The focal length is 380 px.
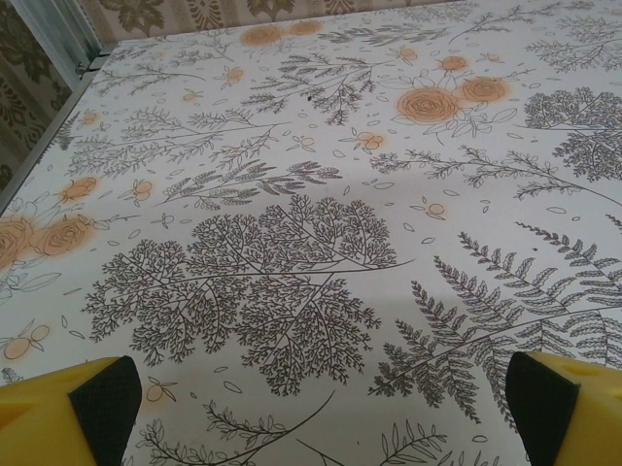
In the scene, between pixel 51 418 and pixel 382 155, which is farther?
pixel 382 155

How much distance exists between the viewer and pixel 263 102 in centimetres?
28.1

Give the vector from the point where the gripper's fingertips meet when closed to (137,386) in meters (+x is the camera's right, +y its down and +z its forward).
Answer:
(-0.046, 0.004, 0.000)

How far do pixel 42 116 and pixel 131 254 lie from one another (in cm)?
27.2

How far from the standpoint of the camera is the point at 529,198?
0.646 ft

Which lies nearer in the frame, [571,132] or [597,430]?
[597,430]

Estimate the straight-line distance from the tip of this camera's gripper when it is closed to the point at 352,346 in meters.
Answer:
0.069

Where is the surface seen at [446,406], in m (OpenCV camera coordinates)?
(0.050, 0.065, 0.142)

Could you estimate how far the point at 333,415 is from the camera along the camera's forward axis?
0.474ft

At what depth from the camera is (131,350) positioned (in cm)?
17.1

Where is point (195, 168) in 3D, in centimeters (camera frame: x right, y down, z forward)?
(-7.6, -4.2, 24.3)

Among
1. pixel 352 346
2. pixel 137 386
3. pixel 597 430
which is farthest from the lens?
pixel 352 346

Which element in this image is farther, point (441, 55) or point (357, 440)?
point (441, 55)

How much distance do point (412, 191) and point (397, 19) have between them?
21.1 cm

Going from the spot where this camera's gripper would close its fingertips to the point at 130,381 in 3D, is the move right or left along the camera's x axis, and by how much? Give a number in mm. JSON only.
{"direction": "left", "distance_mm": 46}

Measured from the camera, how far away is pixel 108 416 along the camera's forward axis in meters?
0.082

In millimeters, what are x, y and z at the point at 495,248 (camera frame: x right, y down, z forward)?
(87, 7, 181)

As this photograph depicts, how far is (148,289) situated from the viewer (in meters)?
0.190

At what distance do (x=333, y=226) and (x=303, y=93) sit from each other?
0.129 meters

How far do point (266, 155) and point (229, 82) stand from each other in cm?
10.2

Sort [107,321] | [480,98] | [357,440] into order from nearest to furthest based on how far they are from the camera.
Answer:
[357,440]
[107,321]
[480,98]

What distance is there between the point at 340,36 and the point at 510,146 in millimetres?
186

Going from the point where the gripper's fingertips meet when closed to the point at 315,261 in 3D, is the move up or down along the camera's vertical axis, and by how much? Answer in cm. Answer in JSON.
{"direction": "up", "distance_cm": 2.0}

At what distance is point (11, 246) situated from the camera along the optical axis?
0.221 metres

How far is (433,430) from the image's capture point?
5.40 inches

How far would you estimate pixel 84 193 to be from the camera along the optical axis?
0.242 m

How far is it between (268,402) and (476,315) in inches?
3.72
